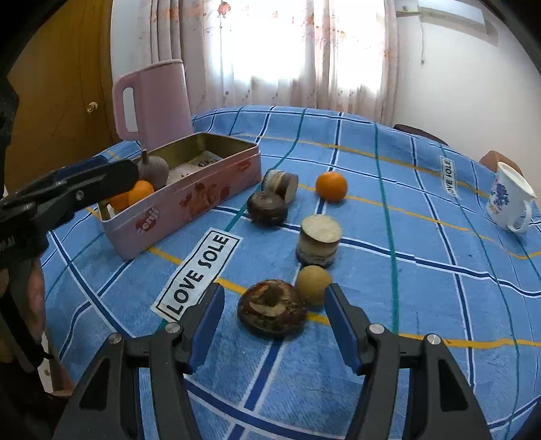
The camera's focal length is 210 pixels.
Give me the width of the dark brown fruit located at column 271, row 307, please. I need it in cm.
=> 3.9 cm
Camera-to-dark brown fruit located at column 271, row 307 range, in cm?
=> 11.2 cm
